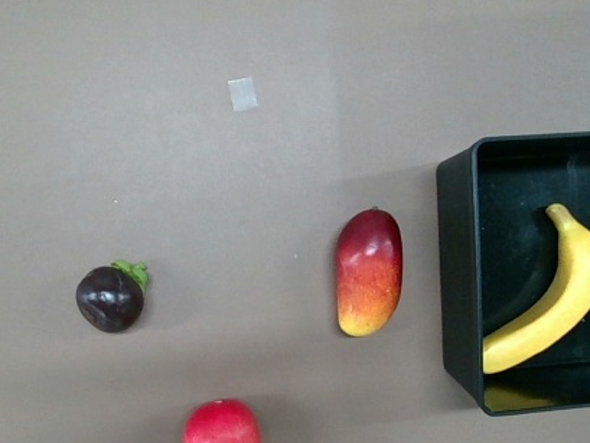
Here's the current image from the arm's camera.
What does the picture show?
Several fruit-like objects on a grey-brown surface, next to a black bin with a banana in it.

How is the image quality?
The lighting is soft and fairly even, and the objects are clear though the image is slightly grainy.

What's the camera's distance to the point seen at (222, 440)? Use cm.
48.5

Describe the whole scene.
A red and yellow mango, a round dark purple fruit with a green top, and a partly visible red round object lie on a plain grey-brown surface. On the right, a black bin that runs out of view holds a yellow banana. A small pale square patch is on the surface near the top.

